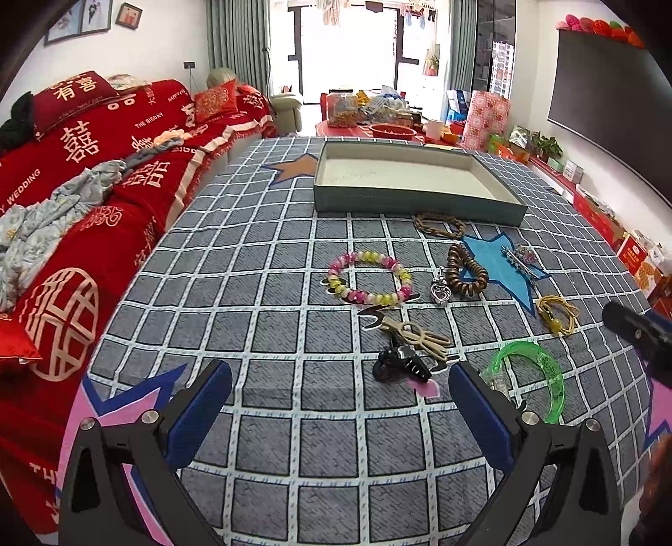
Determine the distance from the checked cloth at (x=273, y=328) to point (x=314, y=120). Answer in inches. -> 145.5
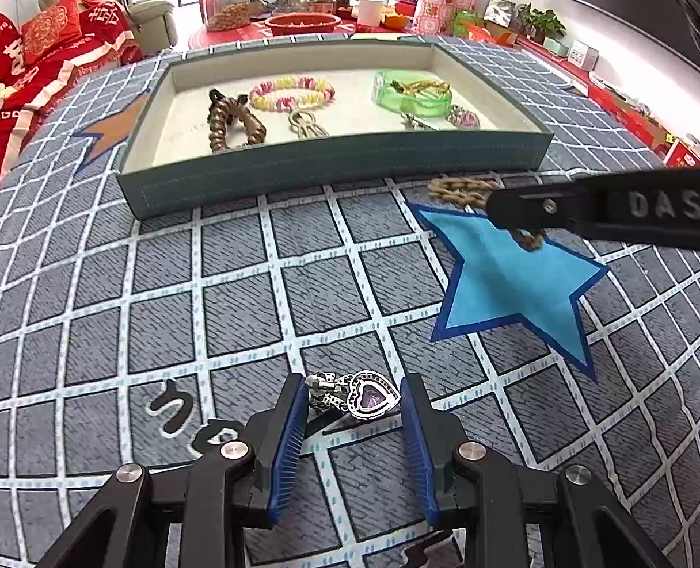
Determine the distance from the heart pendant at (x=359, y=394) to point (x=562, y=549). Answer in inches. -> 3.5
